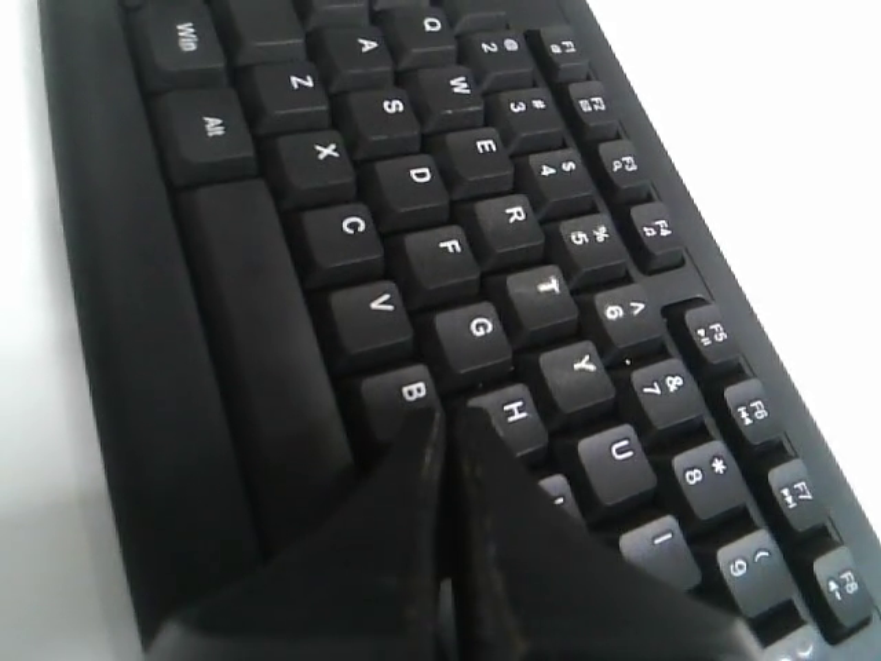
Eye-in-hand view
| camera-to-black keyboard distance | 14 cm |
